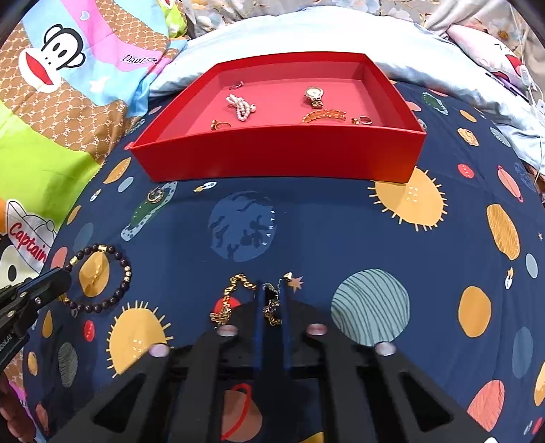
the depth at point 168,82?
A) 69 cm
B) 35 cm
B)
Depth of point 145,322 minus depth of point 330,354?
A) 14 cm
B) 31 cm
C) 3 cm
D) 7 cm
D)
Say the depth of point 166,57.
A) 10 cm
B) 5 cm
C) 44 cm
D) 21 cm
C)
